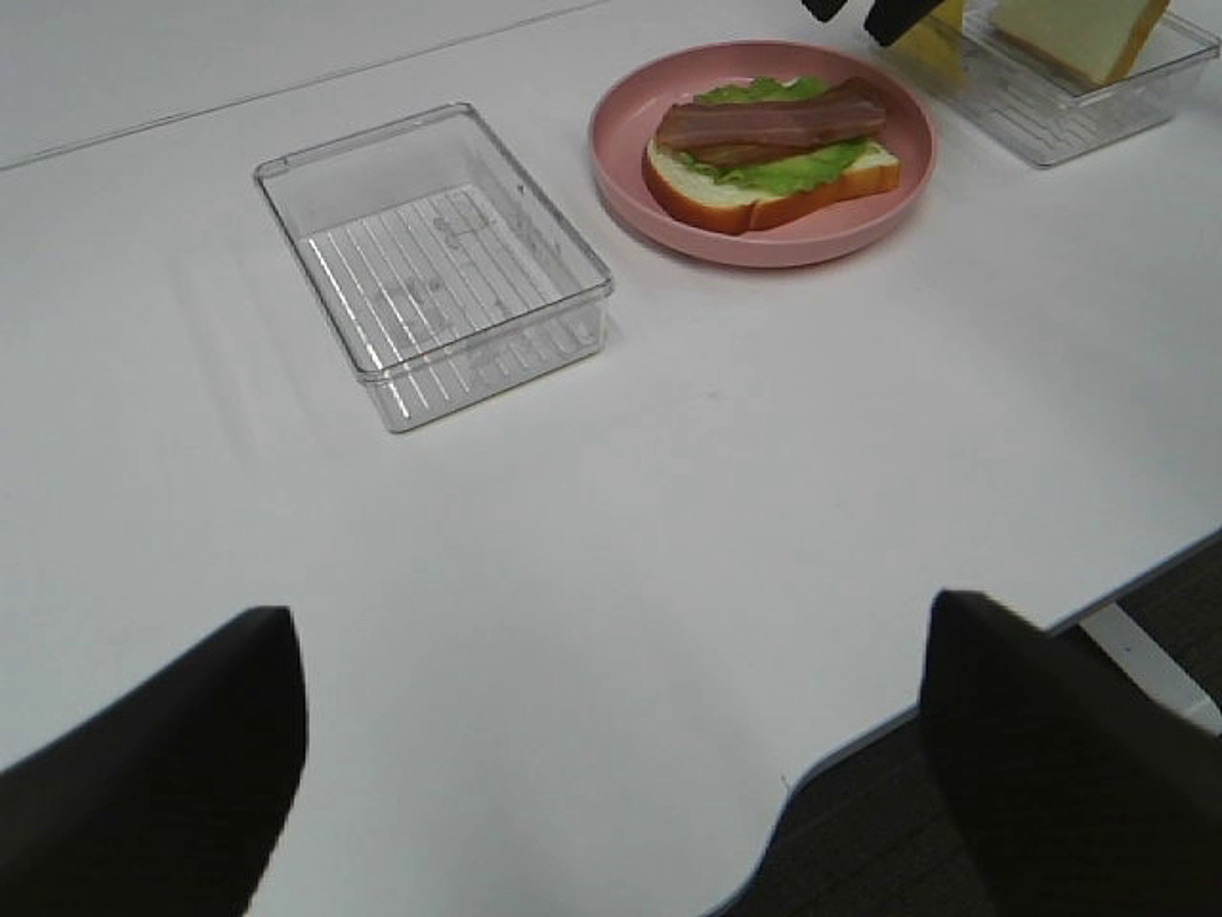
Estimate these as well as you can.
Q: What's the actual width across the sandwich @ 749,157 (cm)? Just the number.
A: 14.7
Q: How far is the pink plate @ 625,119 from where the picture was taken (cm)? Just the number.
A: 61.7
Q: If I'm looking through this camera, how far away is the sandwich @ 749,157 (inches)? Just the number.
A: 21.8
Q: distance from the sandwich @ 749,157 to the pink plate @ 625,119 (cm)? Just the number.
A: 10.5
